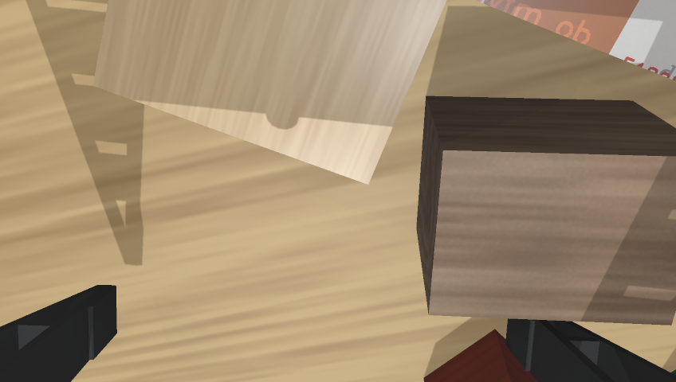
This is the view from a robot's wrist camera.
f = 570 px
[request] Work out how far point [418, 312] is from the block @ [548, 210]. Answer in a sentence.
[reply] I'd say 65 mm.
[request] What's the distance from my viewpoint to point [416, 355]? Tell me briefly.
[reply] 165 mm or so.
[request] the block @ [548, 210] further than 44 mm from cam
Return a boolean.
[reply] true
[request] What distance is point [143, 252] from the camera at? Answer in a sentence.
[reply] It's 157 mm away.
[request] What's the camera depth reading for point [397, 276]? Answer in a sentence.
[reply] It's 155 mm away.
[request] How far is point [339, 361] from where the picture was taken? Tell me briefly.
[reply] About 168 mm.
[request] What is the distance between the camera and point [418, 312]? Answer in a sentence.
[reply] I'd estimate 159 mm.
